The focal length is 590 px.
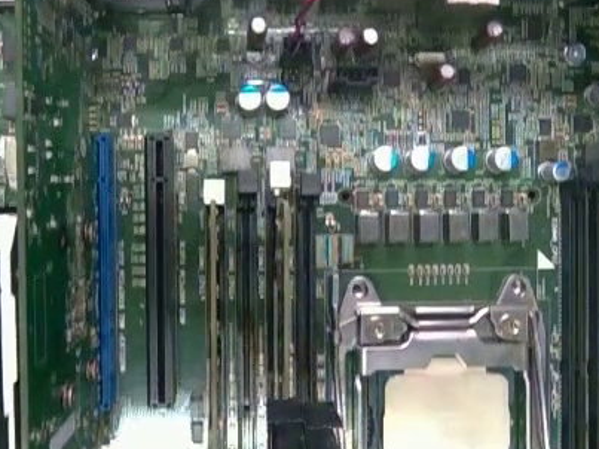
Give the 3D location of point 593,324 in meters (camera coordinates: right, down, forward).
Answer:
(0.103, 0.035, 0.215)

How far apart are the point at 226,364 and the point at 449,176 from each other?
10.1cm

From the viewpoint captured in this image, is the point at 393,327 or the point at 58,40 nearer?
the point at 58,40

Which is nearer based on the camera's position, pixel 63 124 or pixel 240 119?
pixel 63 124

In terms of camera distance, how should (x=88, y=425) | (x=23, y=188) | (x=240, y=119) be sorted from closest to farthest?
1. (x=23, y=188)
2. (x=88, y=425)
3. (x=240, y=119)

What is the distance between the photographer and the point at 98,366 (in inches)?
7.34

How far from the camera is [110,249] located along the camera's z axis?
0.633 feet

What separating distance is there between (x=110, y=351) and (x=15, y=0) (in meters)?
0.115

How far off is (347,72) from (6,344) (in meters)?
0.130

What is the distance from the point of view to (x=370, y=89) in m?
0.204

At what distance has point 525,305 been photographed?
0.211 m

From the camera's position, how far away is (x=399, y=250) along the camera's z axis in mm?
207

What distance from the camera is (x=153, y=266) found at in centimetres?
19.5

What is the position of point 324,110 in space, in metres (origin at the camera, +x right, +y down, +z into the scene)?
(0.008, -0.039, 0.203)

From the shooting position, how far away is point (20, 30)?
0.124 m

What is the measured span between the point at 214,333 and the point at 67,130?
0.079 meters

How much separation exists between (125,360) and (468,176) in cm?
13.5

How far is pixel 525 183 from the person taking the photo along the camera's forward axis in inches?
8.32

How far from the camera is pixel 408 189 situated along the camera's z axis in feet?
0.678

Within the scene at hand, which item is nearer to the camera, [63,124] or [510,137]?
[63,124]

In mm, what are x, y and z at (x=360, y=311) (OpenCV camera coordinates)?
(20, 29, 204)

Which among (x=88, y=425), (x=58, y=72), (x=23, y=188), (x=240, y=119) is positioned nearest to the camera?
(x=23, y=188)

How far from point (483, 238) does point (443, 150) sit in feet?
0.108
